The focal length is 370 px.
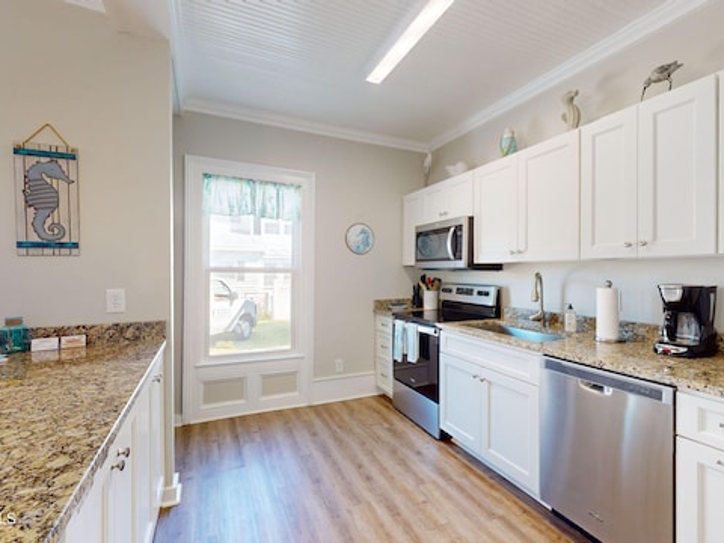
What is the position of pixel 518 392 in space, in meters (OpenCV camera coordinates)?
(0.90, 0.70, 2.08)

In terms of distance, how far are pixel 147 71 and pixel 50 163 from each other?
677 mm

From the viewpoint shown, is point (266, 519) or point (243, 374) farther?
point (243, 374)

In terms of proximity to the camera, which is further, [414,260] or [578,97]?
[414,260]

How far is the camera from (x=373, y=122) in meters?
3.56

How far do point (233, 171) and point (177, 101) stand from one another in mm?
654

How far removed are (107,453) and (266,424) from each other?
2.45m

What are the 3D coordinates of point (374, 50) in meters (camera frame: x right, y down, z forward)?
(0.09, -1.42, 2.39)

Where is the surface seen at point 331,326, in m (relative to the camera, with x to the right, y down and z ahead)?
(-0.30, 0.55, 3.75)

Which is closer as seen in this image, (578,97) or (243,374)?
(578,97)

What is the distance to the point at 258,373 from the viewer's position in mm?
3504

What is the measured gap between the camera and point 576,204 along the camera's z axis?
212 cm

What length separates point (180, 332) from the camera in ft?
10.7

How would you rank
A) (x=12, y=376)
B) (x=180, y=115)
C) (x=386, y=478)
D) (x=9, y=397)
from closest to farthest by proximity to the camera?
1. (x=9, y=397)
2. (x=12, y=376)
3. (x=386, y=478)
4. (x=180, y=115)

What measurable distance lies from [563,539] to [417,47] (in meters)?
2.89

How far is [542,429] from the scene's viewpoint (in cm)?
191

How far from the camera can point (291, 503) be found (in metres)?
2.15

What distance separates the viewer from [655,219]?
5.72 ft

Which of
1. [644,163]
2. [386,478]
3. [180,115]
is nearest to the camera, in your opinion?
[644,163]

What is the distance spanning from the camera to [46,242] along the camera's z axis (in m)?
1.93

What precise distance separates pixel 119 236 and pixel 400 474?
2175 mm

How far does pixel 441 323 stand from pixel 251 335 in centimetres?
180

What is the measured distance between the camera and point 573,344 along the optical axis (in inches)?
77.7
